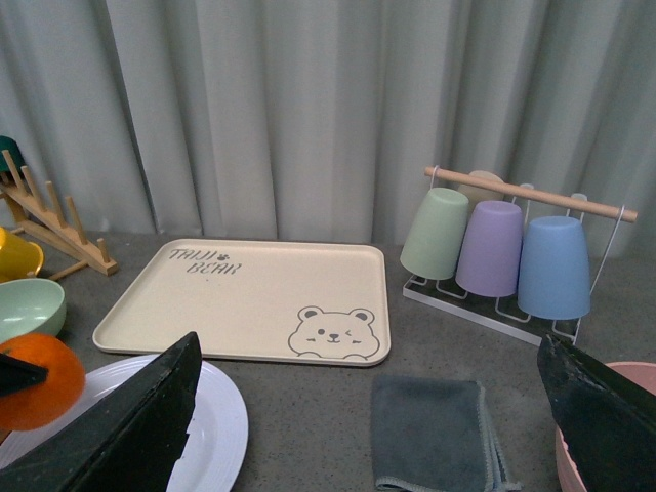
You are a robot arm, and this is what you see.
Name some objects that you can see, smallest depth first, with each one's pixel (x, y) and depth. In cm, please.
1. white plate: [212, 458], 36.1 cm
2. dark gray cloth: [427, 435], 39.7 cm
3. blue cup: [554, 272], 45.9 cm
4. purple cup: [491, 248], 49.5 cm
5. green cup: [431, 249], 53.9 cm
6. light green bowl: [35, 304], 54.3 cm
7. cup drying rack: [502, 315], 55.6 cm
8. yellow mug: [19, 258], 56.5 cm
9. beige tray: [282, 301], 59.8 cm
10. green cup: [6, 142], 69.3 cm
11. wooden dish rack: [32, 215], 78.4 cm

